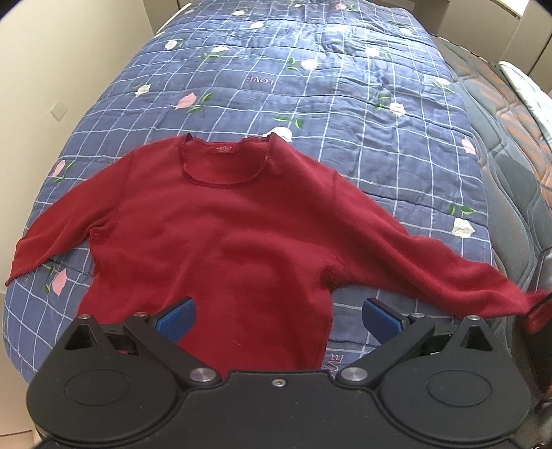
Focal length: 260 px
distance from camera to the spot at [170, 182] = 40cm
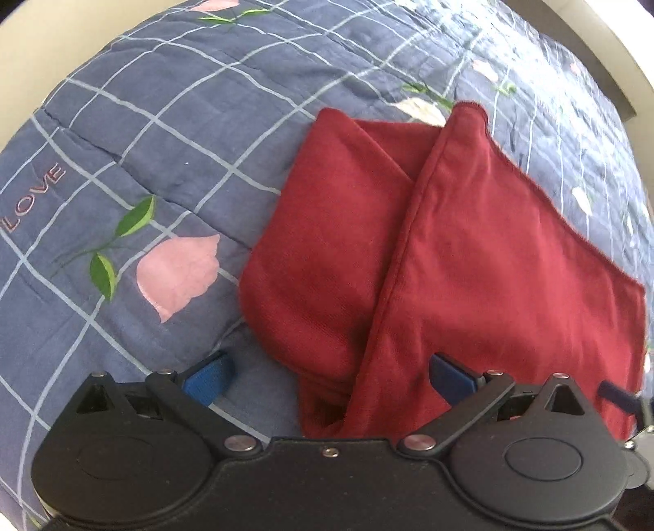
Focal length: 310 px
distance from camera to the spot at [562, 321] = 22cm
